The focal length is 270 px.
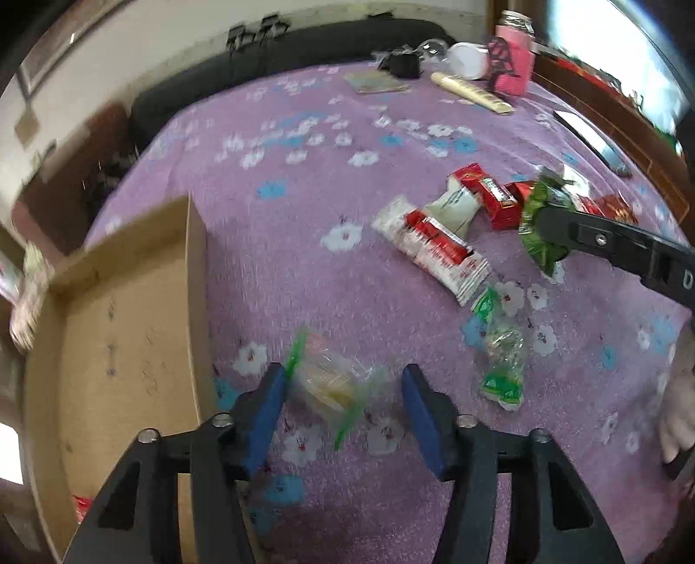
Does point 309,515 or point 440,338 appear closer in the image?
point 309,515

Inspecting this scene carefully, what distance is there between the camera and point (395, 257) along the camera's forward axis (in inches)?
6.23

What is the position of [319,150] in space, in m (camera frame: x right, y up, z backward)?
(-0.024, 0.143, -0.227)

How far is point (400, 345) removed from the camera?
0.434 ft

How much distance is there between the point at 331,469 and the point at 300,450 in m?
0.017

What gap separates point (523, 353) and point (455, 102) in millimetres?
354

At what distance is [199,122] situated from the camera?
1.159 ft

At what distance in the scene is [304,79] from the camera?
15.14 inches

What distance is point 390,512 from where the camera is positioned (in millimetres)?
92

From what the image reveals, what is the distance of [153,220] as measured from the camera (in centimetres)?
16.0

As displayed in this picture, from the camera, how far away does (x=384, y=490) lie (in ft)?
0.322

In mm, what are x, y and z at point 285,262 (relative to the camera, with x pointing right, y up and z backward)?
(-37, 24, -166)

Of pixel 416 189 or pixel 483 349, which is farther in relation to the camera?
pixel 416 189

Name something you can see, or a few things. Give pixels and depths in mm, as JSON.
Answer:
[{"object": "white-and-red bar", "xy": [435, 247], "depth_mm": 139}, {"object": "cardboard box", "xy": [126, 326], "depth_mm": 148}]

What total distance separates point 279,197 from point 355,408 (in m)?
0.166

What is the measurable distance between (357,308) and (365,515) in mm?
108

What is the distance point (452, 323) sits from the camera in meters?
0.134

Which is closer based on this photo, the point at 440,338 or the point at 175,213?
the point at 440,338
